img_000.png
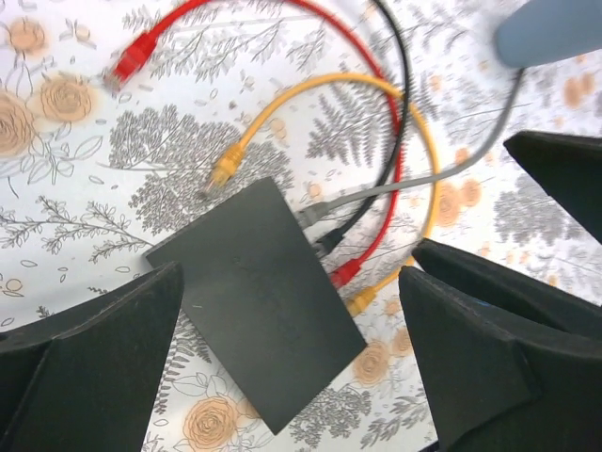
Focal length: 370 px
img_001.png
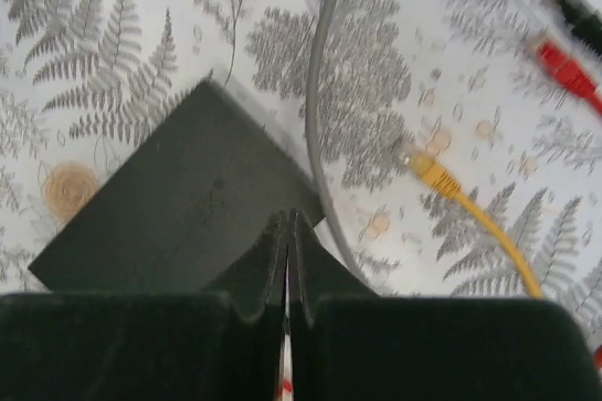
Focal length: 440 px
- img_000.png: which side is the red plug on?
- Left
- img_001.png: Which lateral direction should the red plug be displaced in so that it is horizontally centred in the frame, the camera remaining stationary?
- Left
